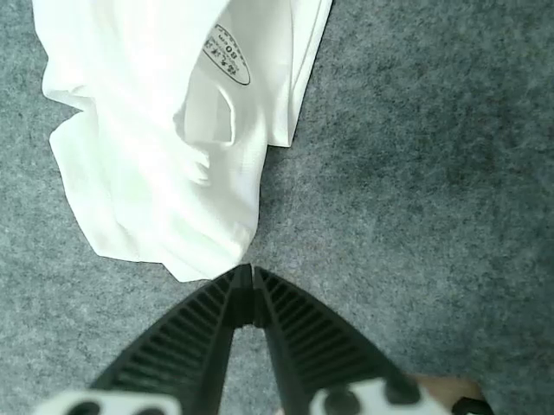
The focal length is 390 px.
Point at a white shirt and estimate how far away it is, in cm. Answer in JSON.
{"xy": [155, 139], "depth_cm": 14.6}
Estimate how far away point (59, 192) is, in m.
0.219
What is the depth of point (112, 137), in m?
0.162
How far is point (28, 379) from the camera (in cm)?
24.1
